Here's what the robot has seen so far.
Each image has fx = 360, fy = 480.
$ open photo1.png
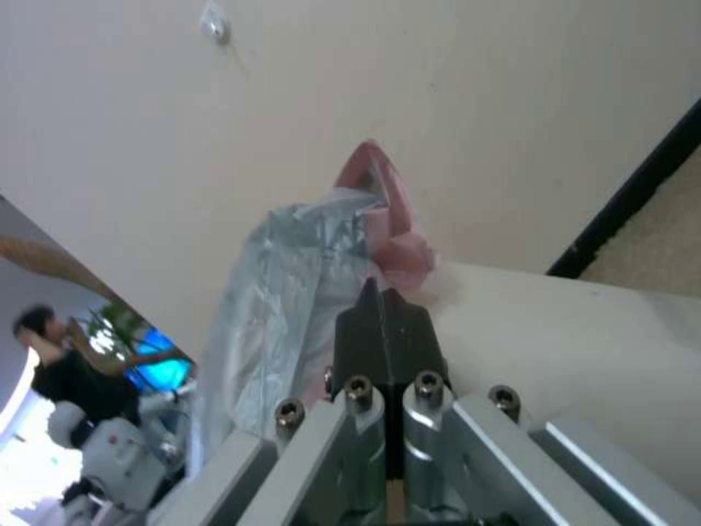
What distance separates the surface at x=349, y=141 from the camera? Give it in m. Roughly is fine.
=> 0.72 m
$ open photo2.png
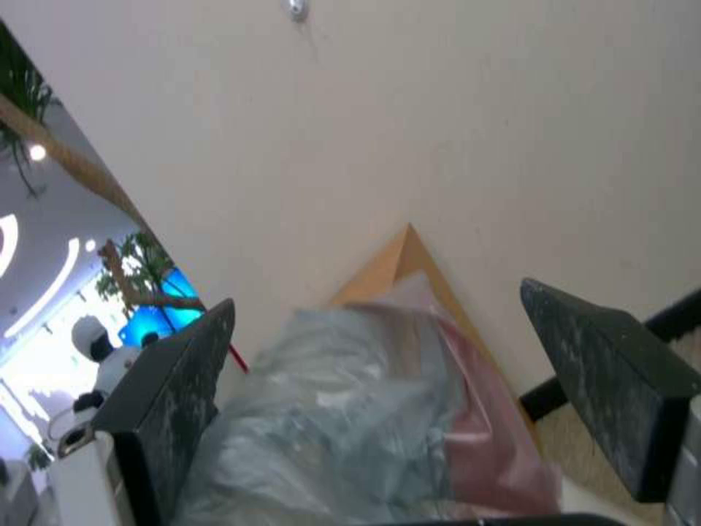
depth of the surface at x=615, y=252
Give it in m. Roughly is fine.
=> 0.65 m
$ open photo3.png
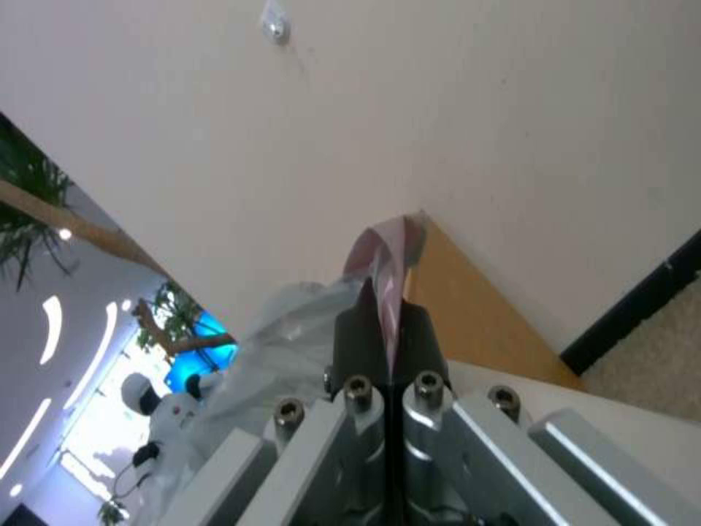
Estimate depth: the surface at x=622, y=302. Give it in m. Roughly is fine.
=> 0.69 m
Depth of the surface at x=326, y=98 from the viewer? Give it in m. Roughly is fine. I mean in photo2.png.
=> 0.70 m
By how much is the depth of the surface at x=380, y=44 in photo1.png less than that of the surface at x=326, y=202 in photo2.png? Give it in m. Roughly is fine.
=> 0.10 m
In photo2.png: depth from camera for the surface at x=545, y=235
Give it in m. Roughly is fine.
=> 0.67 m
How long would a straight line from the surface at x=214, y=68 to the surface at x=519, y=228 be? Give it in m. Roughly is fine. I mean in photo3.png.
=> 0.65 m
